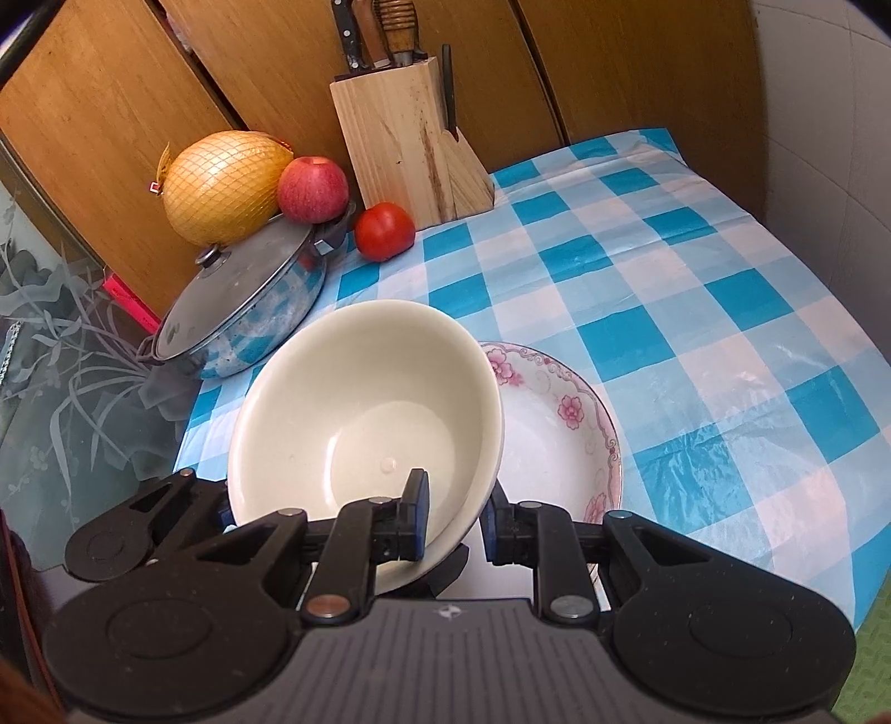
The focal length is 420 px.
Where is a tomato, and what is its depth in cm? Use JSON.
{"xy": [385, 230], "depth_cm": 42.9}
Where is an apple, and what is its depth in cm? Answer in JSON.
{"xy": [313, 188], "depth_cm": 38.2}
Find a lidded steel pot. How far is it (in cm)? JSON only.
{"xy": [245, 301], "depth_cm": 36.1}
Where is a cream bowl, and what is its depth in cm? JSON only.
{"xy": [362, 412], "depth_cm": 17.4}
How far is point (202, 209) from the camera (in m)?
0.36
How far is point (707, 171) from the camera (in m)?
0.50
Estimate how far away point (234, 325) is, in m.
0.37
